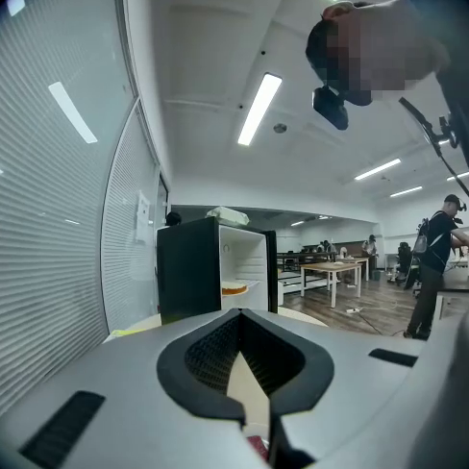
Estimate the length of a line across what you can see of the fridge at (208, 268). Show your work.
True size ≈ 56.5 cm
Edge pixels: (156, 273), (275, 262)
Size in the image = √((275 − 156)² + (273 − 262)²) = 120 px
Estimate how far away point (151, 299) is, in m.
1.481
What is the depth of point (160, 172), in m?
1.988
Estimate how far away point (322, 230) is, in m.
4.827
